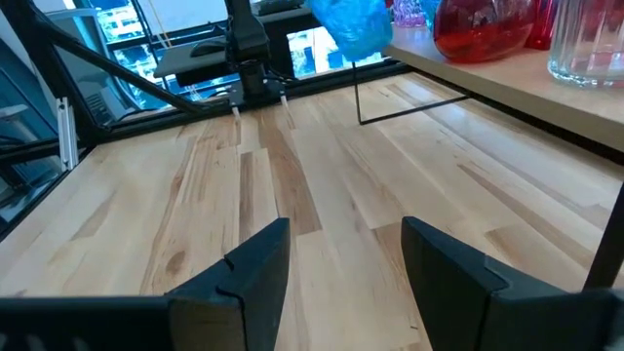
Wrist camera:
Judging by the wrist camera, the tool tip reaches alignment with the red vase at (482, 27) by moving up.
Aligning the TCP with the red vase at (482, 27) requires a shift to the right.
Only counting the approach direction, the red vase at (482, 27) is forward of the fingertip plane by 5.5 in.
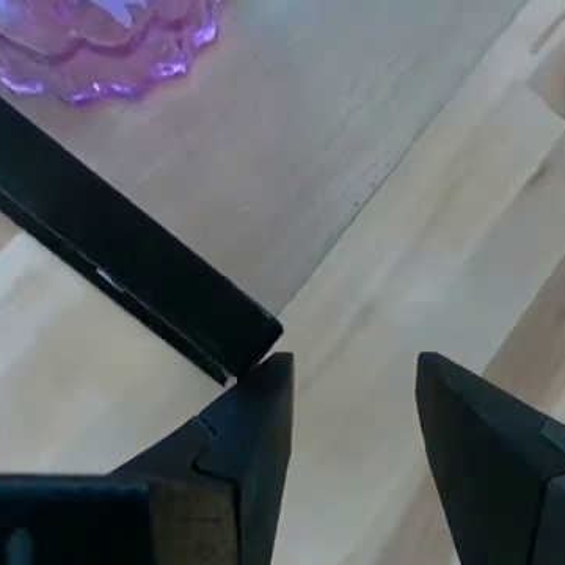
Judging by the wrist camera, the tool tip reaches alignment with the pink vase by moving up.
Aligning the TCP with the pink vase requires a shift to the left.
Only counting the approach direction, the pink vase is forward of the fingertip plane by 7.8 in.
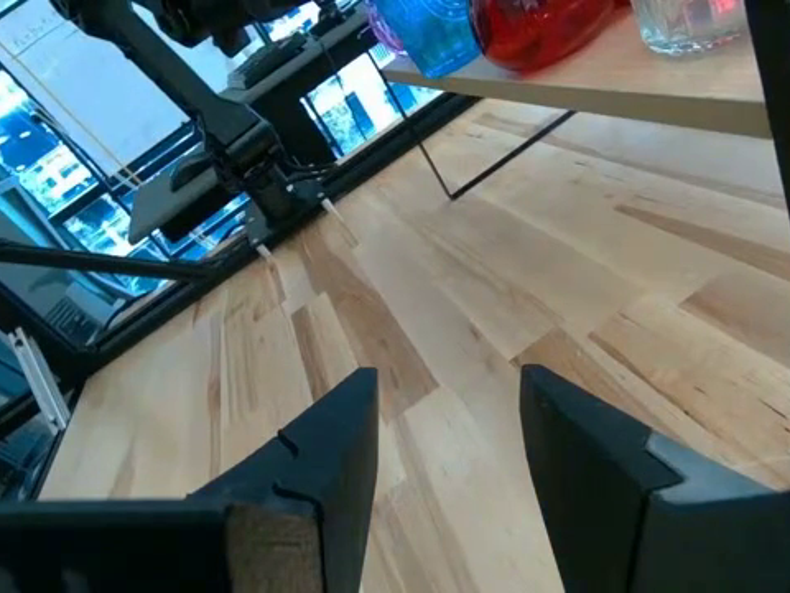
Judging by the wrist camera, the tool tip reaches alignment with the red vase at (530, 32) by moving up.
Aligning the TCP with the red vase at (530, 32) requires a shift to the right.
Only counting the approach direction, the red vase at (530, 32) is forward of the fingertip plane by 6.7 in.
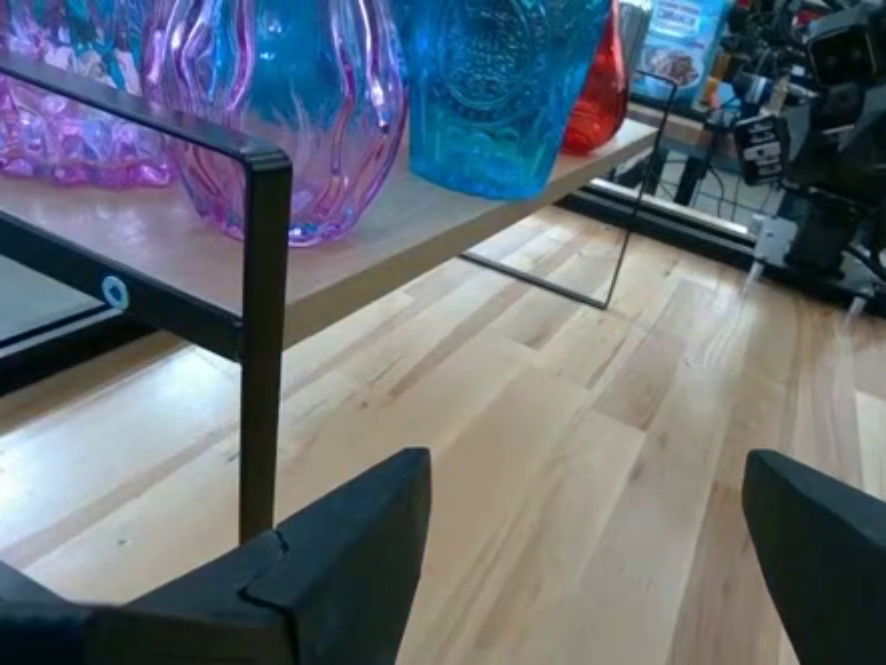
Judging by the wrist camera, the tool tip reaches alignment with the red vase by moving up.
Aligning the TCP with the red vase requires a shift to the right.
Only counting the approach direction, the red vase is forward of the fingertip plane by 9.9 in.
